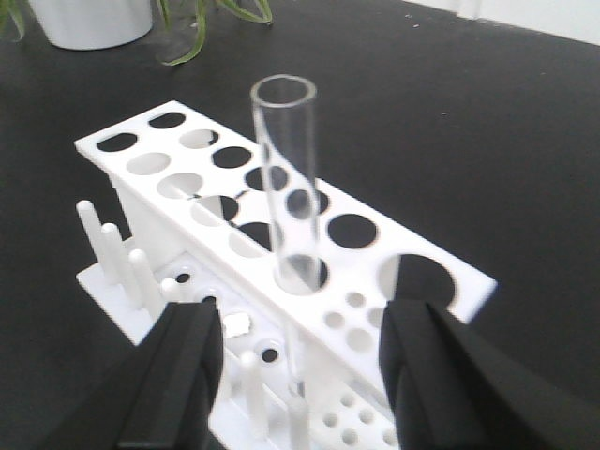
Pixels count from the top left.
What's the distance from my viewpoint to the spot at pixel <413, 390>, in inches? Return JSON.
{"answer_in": 3.4}

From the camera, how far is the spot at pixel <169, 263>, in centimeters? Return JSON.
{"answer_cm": 30.7}

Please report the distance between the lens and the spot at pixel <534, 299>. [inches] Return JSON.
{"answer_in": 11.9}

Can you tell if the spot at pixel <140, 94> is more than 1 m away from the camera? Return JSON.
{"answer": false}

